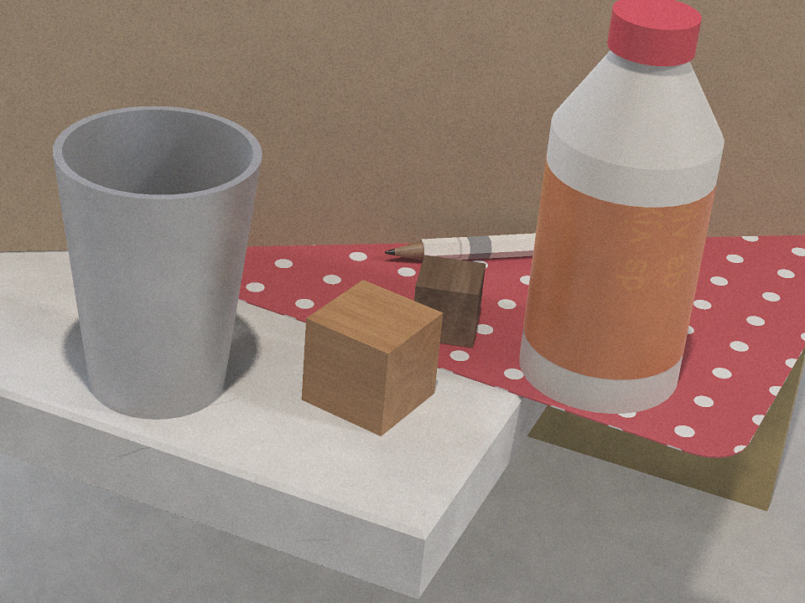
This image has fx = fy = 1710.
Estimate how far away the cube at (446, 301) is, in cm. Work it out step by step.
Actual size ~ 3.3 cm
Opposite edges: (441, 342), (453, 258)
Apparent size = sqrt((453 - 441)**2 + (342 - 258)**2) = 85 px
Distance from the camera = focal length * actual size / apparent size = 1710 * 3.3 / 85 = 66.4 cm
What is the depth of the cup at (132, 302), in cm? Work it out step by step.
Actual size ~ 10.8 cm
Opposite edges: (115, 410), (164, 106)
Apparent size = sqrt((164 - 115)**2 + (410 - 106)**2) = 308 px
Distance from the camera = focal length * actual size / apparent size = 1710 * 10.8 / 308 = 60.0 cm
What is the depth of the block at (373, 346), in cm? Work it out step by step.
Actual size ~ 4.9 cm
Opposite edges: (344, 419), (395, 293)
Apparent size = sqrt((395 - 344)**2 + (419 - 293)**2) = 136 px
Distance from the camera = focal length * actual size / apparent size = 1710 * 4.9 / 136 = 61.6 cm
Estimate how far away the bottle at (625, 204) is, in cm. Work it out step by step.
Actual size ~ 5.9 cm
Opposite edges: (542, 190), (708, 218)
Apparent size = sqrt((708 - 542)**2 + (218 - 190)**2) = 168 px
Distance from the camera = focal length * actual size / apparent size = 1710 * 5.9 / 168 = 60.1 cm
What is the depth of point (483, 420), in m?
0.614
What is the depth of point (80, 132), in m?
0.583
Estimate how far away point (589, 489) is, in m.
1.740
